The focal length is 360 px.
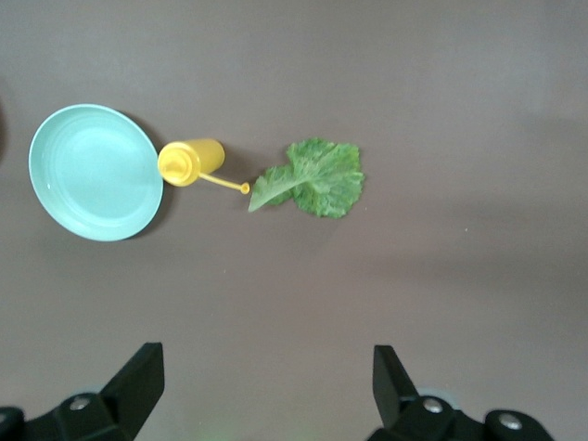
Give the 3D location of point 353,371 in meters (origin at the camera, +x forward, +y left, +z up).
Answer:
(0.619, -0.104, -0.263)

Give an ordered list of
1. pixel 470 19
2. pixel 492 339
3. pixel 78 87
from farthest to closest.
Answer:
pixel 492 339 > pixel 78 87 > pixel 470 19

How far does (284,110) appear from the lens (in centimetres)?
50.9

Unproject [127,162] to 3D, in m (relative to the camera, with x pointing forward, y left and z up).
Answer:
(0.532, 0.247, 0.087)

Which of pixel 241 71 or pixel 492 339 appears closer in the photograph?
pixel 241 71

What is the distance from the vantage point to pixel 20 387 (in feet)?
2.16

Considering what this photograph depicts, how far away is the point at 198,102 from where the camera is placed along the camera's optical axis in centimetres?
51.2

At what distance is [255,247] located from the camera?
567mm

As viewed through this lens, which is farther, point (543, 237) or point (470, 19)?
point (543, 237)

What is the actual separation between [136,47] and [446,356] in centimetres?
67.8

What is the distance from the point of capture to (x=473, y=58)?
1.577ft

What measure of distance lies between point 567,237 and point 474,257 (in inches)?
5.51

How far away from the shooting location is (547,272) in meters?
0.56

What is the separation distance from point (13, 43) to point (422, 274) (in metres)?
0.69

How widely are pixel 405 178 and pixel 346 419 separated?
445 millimetres

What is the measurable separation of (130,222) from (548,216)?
633mm

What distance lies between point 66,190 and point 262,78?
34.4 centimetres

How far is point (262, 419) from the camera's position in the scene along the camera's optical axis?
65.5cm

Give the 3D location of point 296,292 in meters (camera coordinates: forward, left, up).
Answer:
(0.584, -0.004, -0.118)

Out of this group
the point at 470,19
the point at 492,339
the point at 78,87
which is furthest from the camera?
the point at 492,339

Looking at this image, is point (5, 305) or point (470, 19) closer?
point (470, 19)

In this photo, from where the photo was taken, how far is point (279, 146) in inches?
20.61

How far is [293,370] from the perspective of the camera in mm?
624
